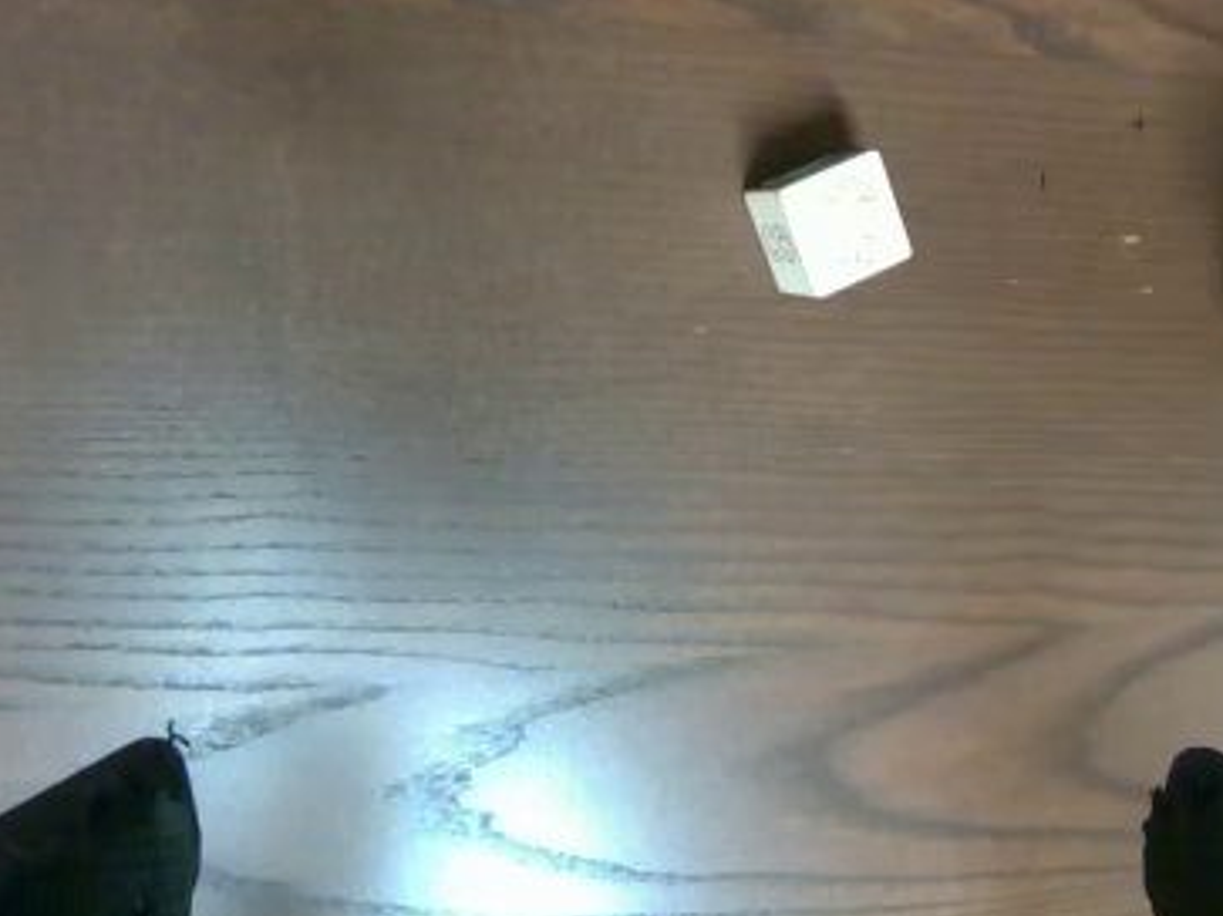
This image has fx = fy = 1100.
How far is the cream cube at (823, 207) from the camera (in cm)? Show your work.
Physical size ~ 3.2 cm
Endpoints: (806, 166), (853, 281)
Size in pixels = sqrt((853 - 806)**2 + (281 - 166)**2) = 124 px
Distance from the camera = focal length * physical size / size in pixels = 1100 * 3.2 / 124 = 28.4 cm
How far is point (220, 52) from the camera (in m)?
0.263
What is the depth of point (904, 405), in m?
0.331
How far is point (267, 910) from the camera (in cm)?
30.0
